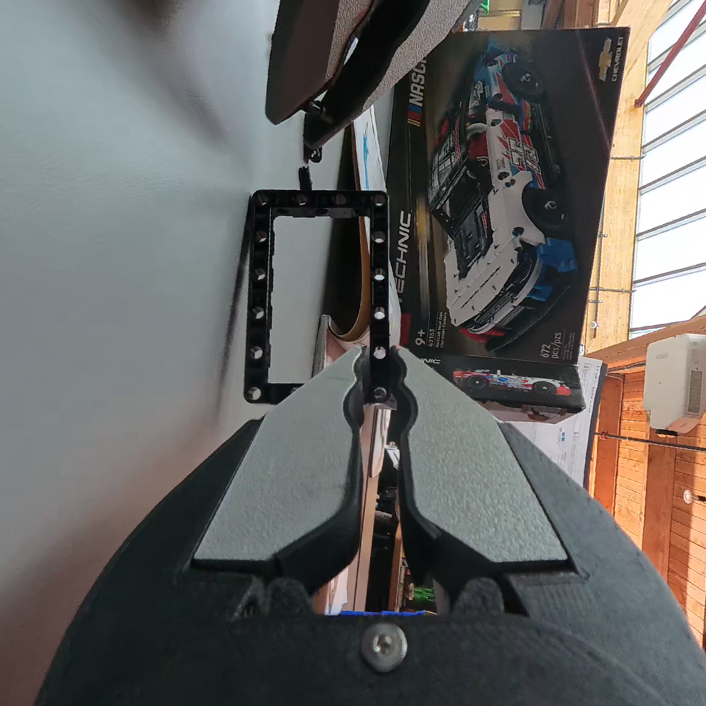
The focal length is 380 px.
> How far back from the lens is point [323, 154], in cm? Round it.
It's about 25 cm away.
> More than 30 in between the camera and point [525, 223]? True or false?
False
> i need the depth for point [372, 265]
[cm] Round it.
Close to 16 cm.
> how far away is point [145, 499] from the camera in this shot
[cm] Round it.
11 cm, roughly.
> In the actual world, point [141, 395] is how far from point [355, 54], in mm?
Around 140 mm, point to point.
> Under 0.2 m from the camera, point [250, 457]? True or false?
True
